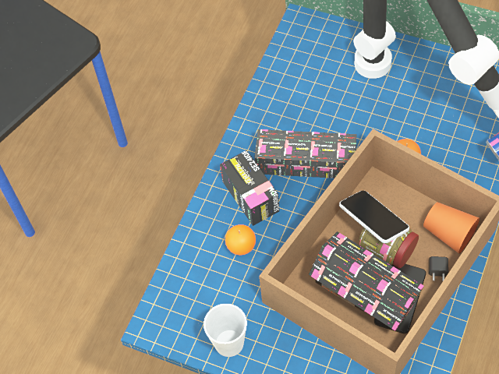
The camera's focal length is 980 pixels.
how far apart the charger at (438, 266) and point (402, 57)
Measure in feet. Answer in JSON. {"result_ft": 1.8}
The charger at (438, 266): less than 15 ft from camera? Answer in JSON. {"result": true}
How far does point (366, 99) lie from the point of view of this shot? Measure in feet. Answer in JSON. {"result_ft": 7.2}
